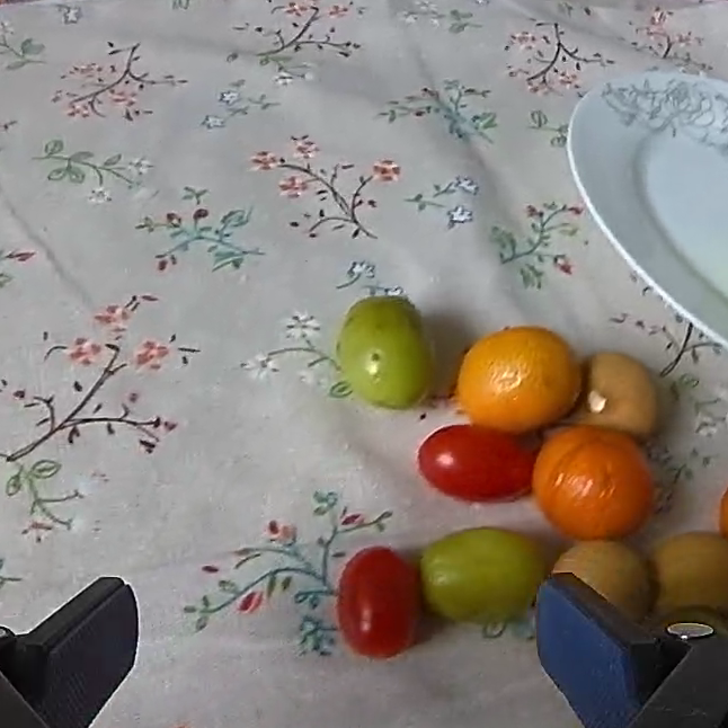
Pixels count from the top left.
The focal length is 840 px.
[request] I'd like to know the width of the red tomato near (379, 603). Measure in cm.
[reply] To grasp the red tomato near (379, 603), the gripper must open about 2 centimetres.
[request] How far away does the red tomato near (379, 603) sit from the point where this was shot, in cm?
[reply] The camera sees the red tomato near (379, 603) at a depth of 19 centimetres.
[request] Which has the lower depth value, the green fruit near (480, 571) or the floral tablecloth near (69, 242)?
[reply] Comparing the green fruit near (480, 571) with the floral tablecloth near (69, 242), the nearer to the camera is the green fruit.
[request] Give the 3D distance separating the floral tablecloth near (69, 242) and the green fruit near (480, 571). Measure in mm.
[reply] The floral tablecloth near (69, 242) and the green fruit near (480, 571) sit about 170 millimetres from each other.
